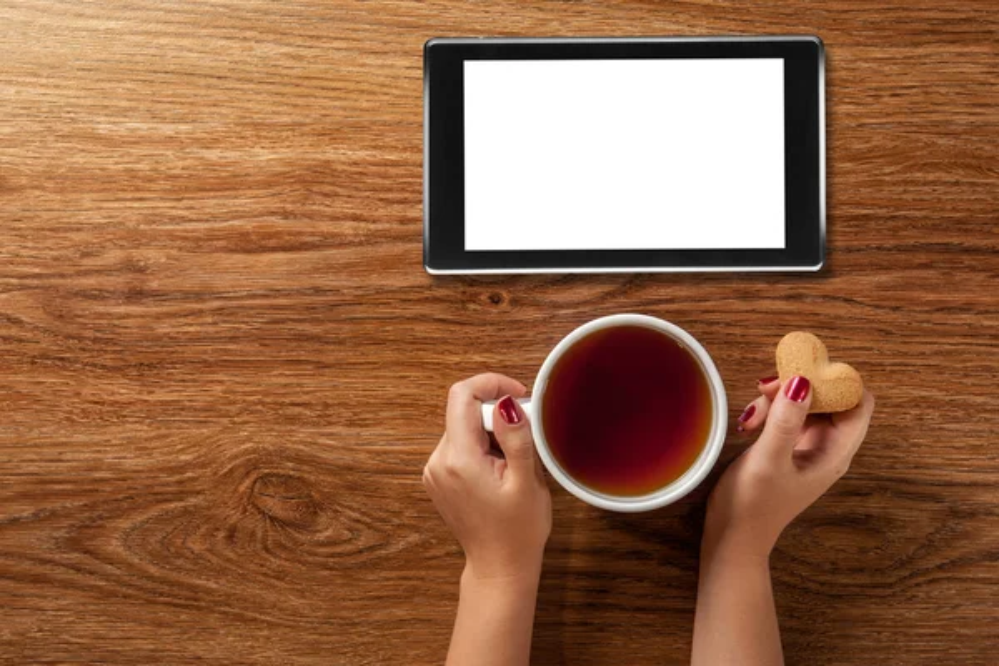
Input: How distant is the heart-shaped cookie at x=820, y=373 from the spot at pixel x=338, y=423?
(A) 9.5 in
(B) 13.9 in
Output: (A)
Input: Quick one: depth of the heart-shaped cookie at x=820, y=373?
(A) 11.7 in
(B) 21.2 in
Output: (B)
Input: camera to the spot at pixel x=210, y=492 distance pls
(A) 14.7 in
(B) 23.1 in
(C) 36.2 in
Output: (B)
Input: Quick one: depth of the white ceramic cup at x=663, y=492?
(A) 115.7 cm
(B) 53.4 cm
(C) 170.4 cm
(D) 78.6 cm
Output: (B)
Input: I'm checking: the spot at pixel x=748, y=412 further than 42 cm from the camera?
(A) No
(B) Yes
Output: (B)
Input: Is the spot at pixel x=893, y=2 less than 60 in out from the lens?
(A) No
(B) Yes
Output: (B)
